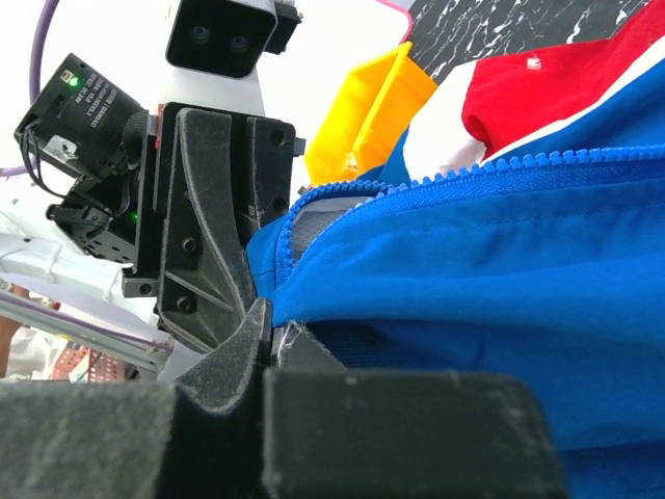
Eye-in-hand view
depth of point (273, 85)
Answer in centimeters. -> Approximately 65.5 cm.
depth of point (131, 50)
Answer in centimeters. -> Approximately 67.0 cm.
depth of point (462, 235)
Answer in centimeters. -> Approximately 12.7 cm.
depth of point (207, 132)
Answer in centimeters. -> Approximately 19.0 cm.
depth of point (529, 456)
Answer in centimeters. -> Approximately 3.1 cm.
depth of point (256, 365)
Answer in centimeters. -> Approximately 8.6 cm.
